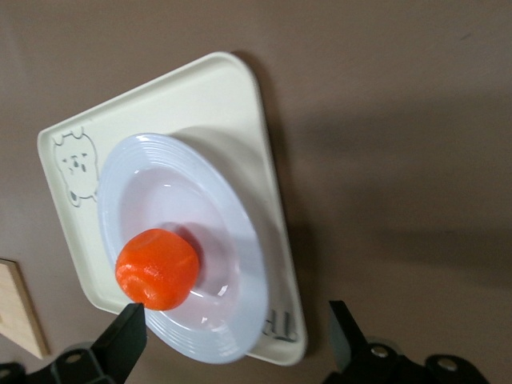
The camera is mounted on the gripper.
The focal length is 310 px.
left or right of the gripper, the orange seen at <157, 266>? It's left for the orange seen at <157, 266>.
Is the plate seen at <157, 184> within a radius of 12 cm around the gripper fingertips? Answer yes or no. no
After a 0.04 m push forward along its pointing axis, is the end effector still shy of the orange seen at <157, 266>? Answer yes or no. yes
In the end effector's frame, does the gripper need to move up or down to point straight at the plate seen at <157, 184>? Go up.
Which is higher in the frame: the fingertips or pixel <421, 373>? The fingertips are higher in the frame.
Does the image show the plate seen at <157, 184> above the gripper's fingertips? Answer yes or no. Yes.
